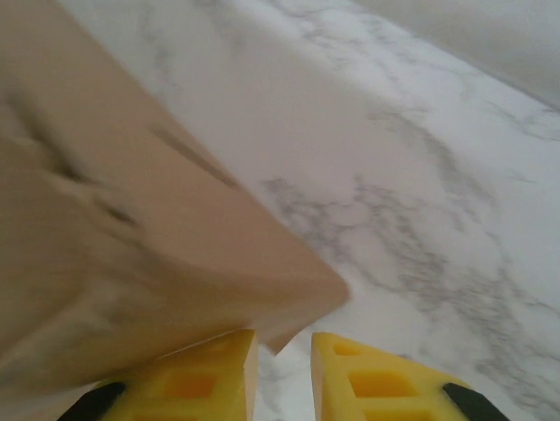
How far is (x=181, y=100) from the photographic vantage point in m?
0.243

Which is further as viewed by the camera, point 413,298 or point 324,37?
point 324,37

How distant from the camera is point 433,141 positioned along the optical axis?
224 mm

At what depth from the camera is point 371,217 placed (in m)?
0.201

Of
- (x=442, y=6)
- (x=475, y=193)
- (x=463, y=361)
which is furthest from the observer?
(x=442, y=6)

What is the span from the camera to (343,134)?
0.228m

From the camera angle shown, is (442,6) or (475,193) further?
(442,6)

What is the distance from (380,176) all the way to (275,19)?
158 mm

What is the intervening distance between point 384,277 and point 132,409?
0.152 meters

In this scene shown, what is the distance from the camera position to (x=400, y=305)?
180mm

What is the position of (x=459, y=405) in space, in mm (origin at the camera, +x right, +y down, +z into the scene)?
(29, 31, 57)

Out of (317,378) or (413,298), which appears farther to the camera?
(413,298)

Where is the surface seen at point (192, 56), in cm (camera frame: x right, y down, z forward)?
(-6.5, -11.3, 26.1)

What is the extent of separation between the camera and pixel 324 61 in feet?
0.843

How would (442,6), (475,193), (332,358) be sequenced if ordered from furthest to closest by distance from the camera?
(442,6) > (475,193) > (332,358)

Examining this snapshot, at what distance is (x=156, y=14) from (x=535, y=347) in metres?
0.334

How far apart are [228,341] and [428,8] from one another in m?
0.287

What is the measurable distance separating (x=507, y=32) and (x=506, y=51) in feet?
0.041

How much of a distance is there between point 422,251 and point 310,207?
0.214 ft

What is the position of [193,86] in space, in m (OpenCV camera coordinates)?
(-0.061, -0.086, 0.248)

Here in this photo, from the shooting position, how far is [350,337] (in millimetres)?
174

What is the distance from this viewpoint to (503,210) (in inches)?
7.95

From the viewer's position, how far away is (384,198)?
20.7 centimetres
